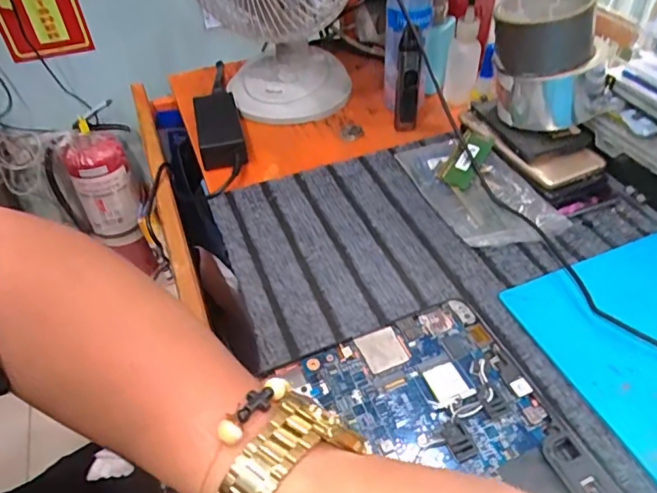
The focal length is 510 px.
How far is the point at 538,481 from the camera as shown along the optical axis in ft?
0.930

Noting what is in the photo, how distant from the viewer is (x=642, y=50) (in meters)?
0.486

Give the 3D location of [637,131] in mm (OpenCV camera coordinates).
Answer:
(273, -102, 453)

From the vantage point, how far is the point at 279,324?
0.391 m

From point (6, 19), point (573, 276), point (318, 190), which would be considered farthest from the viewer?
point (6, 19)

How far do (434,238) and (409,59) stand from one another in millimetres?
209

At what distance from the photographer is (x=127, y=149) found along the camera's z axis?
1.556 m

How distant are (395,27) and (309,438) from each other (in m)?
0.474

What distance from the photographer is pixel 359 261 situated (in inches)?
16.75

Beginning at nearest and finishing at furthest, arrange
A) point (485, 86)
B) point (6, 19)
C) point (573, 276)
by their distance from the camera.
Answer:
1. point (573, 276)
2. point (485, 86)
3. point (6, 19)

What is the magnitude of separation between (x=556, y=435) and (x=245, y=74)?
1.860ft

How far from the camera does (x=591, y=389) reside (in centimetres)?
34.2

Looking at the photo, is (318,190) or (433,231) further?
(318,190)

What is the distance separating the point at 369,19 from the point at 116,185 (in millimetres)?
932

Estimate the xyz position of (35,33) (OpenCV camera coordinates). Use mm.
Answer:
(-833, -604, 1454)

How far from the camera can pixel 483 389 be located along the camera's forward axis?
1.055ft

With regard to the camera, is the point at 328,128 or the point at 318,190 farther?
the point at 328,128

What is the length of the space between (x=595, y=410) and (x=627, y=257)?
147 mm

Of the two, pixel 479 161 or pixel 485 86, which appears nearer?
pixel 479 161

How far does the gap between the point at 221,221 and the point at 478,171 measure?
24.8cm

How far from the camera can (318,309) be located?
1.316ft

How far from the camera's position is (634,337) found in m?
0.367

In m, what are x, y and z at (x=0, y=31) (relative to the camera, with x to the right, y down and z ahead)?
(-0.898, -0.587, 1.402)
